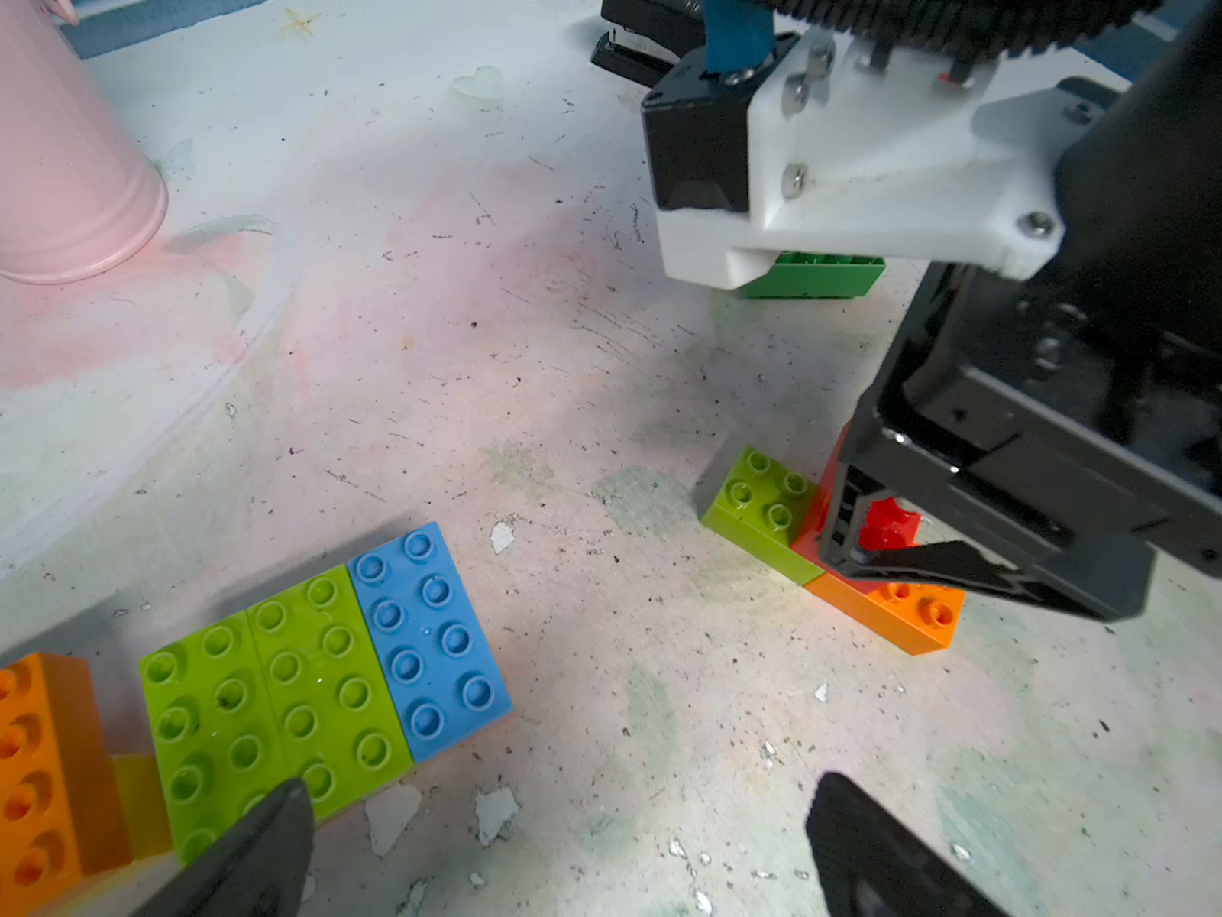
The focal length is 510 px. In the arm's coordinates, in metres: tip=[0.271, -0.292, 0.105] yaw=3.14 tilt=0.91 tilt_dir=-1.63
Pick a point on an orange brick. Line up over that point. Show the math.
Orange brick: at (892, 610)
Where the gripper would land: (544, 767)
Offset right in the image: about 0.127 m
Offset up in the image: about 0.048 m
Image right, in the arm's axes = (cos(yaw), sin(yaw)) = (cos(3.14), sin(3.14)) = (-1.000, 0.002)
Image up, in the arm's axes = (-sin(yaw), cos(yaw)) = (-0.002, -1.000)
Move = offset right * image right + offset up * image up = 0.127 * (-1.000, 0.002) + 0.048 * (-0.002, -1.000) = (-0.127, -0.048) m
Goal = tip + move = (0.271, -0.292) + (-0.127, -0.048) = (0.144, -0.340) m
Length of the move = sqrt((-0.127)^2 + (-0.048)^2) = 0.136 m
Lined up to begin with (within 0.02 m)? 0.136 >= 0.02, so no
